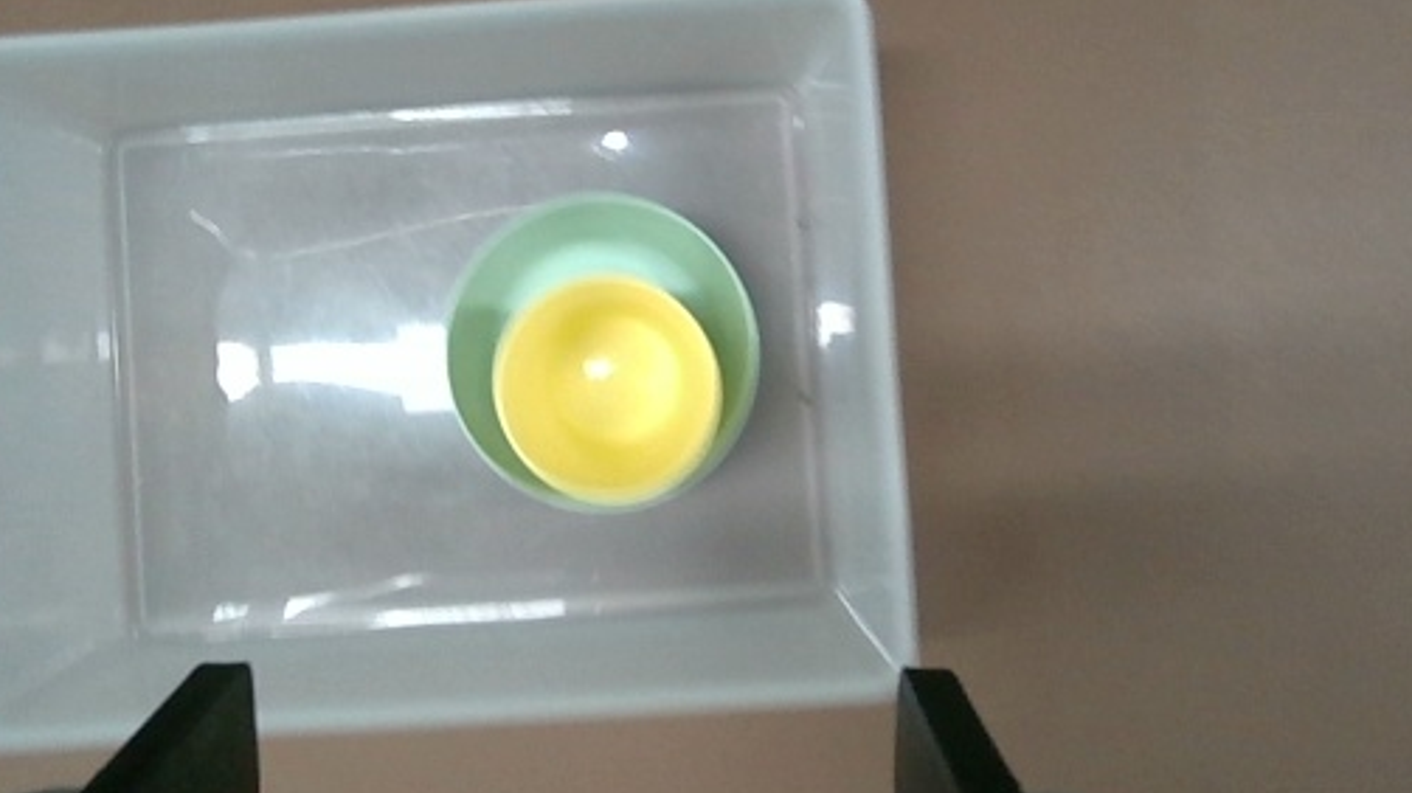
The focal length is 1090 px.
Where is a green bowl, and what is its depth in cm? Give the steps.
Pixel: (563, 240)
Opposite edges: (448, 352), (758, 352)
Apparent size = 758 - 448 = 310 px
Real size ≈ 11.8 cm
Depth = focal length × real size / apparent size = 1090 × 11.8 / 310 = 41.5 cm
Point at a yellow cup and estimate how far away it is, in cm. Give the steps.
Pixel: (608, 381)
Opposite edges: (557, 288), (660, 495)
Apparent size = √((660 - 557)² + (495 - 288)²) = 231 px
Real size ≈ 7.9 cm
Depth = focal length × real size / apparent size = 1090 × 7.9 / 231 = 37.3 cm
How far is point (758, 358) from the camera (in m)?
0.42
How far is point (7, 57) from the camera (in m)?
0.37
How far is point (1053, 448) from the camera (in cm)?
45.6
